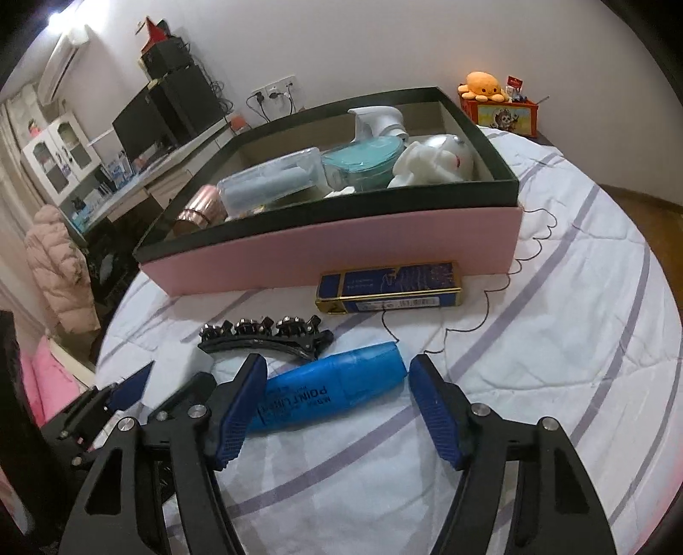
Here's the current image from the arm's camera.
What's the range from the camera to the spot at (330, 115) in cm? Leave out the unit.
27.1
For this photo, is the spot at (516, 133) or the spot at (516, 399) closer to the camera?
spot at (516, 399)
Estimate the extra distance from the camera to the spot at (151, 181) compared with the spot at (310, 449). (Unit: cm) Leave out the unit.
78.7
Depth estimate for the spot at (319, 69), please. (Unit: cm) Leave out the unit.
88.8
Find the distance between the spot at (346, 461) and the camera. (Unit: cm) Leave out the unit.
9.9
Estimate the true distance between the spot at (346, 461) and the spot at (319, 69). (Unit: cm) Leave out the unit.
135.8
